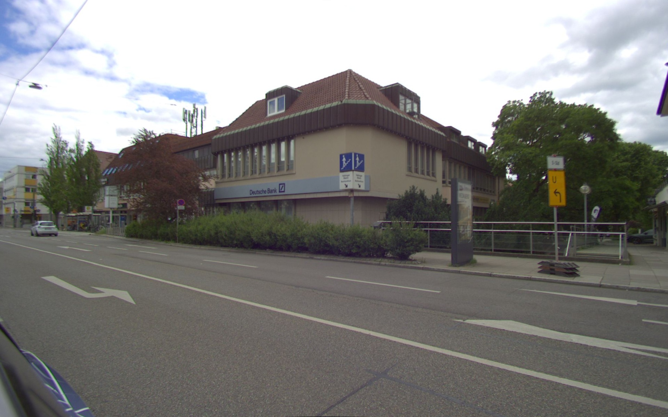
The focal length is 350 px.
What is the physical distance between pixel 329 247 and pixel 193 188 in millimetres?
15475

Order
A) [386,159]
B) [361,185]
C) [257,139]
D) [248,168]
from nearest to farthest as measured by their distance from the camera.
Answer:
[361,185] → [386,159] → [257,139] → [248,168]

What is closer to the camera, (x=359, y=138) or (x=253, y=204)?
(x=359, y=138)

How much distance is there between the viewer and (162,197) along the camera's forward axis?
1033 inches

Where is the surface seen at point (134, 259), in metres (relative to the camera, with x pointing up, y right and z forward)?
(-1.87, -7.09, 12.69)

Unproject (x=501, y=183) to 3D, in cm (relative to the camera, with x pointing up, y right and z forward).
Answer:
(297, 2218, 4454)

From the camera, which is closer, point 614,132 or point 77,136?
point 614,132

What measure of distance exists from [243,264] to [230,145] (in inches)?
700

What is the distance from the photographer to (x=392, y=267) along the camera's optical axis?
10916 millimetres

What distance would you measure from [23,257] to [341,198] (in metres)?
15.3

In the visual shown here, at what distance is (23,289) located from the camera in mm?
7264

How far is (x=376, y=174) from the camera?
20.9m

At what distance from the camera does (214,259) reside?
42.8 feet

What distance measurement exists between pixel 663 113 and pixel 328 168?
60.8 feet

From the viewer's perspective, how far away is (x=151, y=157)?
26.2 metres

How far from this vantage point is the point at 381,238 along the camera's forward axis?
39.1 feet

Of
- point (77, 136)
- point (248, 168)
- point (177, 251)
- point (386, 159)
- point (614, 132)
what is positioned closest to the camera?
point (177, 251)

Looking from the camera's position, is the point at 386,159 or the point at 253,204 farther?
the point at 253,204

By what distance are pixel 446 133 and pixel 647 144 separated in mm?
32400

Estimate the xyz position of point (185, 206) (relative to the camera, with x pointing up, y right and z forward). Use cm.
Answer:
(3, -975, 2369)

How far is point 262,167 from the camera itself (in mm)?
26136

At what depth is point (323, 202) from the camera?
74.0 ft

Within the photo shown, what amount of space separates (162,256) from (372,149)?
40.9 feet
